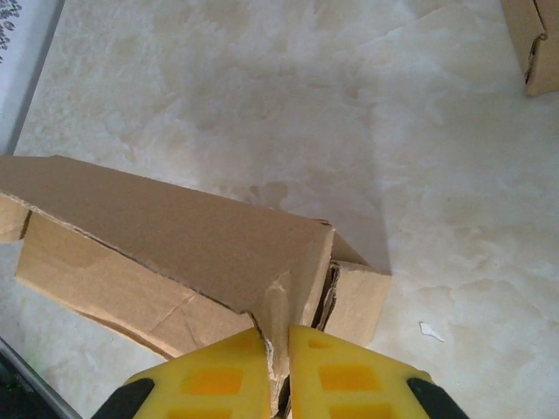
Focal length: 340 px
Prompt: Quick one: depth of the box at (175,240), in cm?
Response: 8.6 cm

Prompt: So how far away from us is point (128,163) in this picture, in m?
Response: 0.408 m

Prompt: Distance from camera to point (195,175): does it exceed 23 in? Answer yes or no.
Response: No

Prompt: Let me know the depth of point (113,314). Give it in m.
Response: 0.136 m

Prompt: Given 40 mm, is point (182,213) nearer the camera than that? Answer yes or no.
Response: No

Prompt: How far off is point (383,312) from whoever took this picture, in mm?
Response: 236 mm

